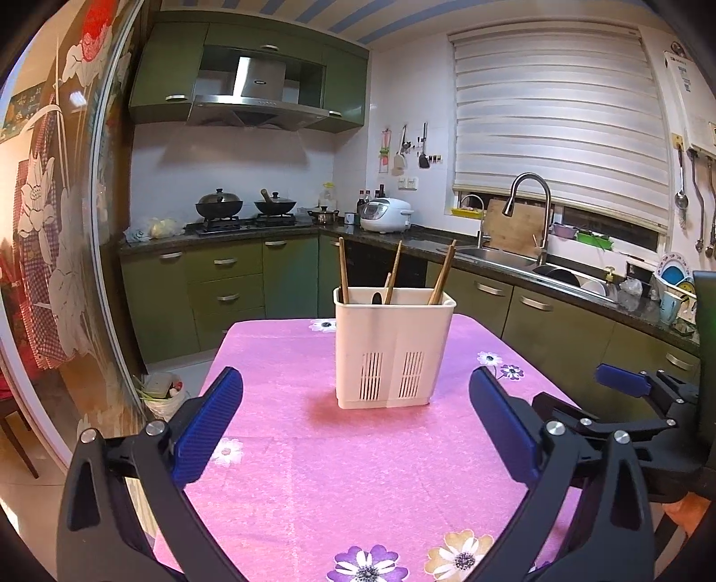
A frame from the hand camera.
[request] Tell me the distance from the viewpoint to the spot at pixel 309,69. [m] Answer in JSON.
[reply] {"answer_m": 1.60}
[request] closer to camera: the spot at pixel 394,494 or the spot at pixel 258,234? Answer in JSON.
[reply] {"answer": "spot at pixel 394,494"}
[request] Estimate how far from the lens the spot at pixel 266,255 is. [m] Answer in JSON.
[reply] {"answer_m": 1.61}
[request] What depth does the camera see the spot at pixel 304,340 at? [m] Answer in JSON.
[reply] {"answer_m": 0.53}
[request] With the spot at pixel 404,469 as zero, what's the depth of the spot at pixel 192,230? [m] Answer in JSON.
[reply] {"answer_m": 1.24}
